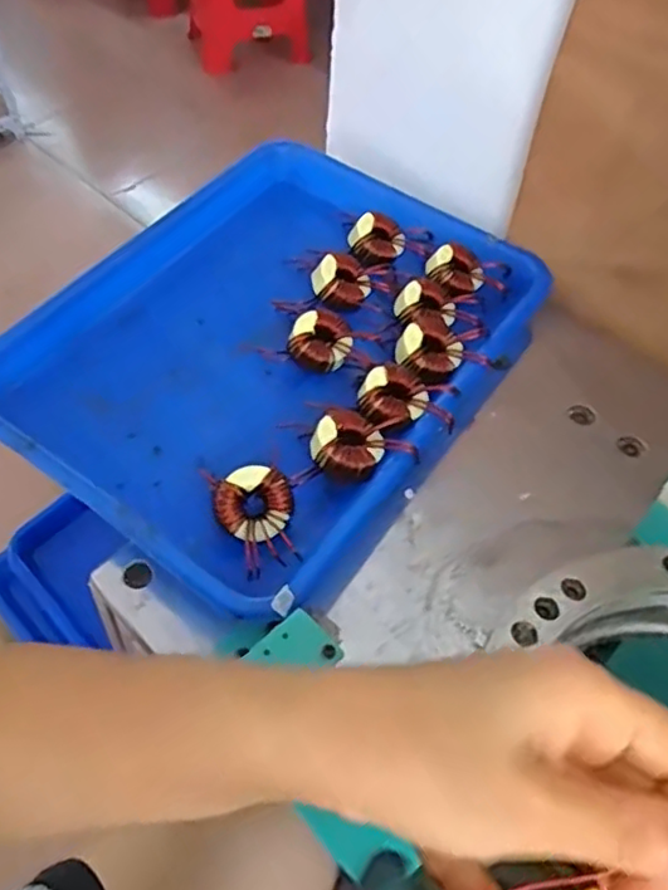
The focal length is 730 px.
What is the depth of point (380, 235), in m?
0.521
